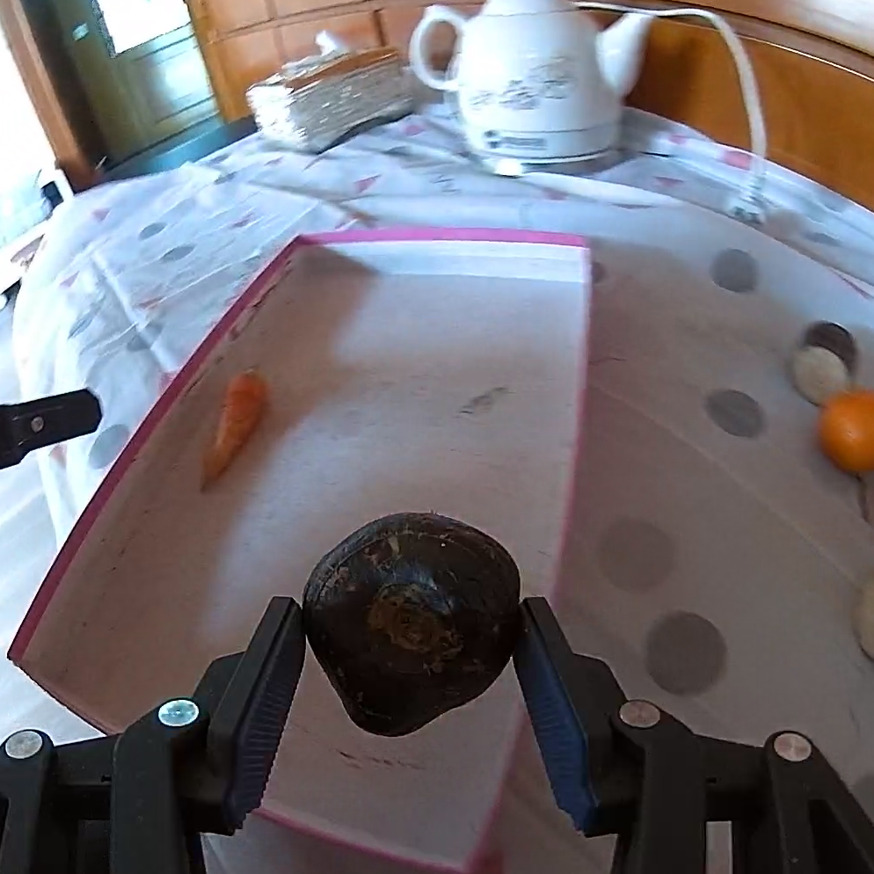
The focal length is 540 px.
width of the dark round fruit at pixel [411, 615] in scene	4.7cm
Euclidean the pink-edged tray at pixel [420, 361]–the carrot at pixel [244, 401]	8.8cm
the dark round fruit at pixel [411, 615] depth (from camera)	10.2cm
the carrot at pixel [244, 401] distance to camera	24.7cm
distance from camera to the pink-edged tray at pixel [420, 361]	26.7cm
